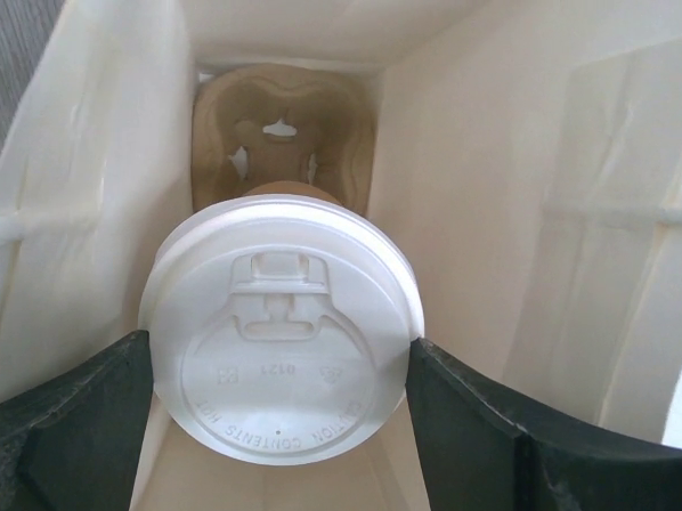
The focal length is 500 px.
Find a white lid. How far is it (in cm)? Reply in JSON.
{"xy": [283, 308], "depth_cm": 13.6}
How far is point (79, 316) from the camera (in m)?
0.132
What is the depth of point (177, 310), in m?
0.134
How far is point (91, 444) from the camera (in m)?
0.097
